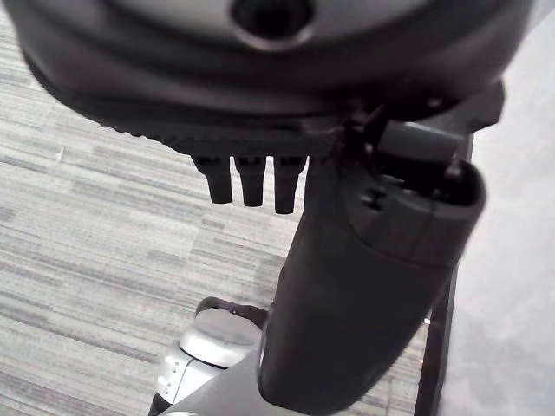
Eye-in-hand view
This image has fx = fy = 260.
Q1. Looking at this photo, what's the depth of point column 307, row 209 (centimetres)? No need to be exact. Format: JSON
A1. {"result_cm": 8}

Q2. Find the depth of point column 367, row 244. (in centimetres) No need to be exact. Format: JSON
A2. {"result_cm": 6}

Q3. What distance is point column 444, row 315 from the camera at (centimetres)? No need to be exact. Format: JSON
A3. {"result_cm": 58}

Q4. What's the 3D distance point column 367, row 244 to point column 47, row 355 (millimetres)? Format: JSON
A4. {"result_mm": 770}

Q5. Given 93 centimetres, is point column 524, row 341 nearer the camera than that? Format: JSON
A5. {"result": true}

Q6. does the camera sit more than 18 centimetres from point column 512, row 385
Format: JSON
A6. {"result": true}

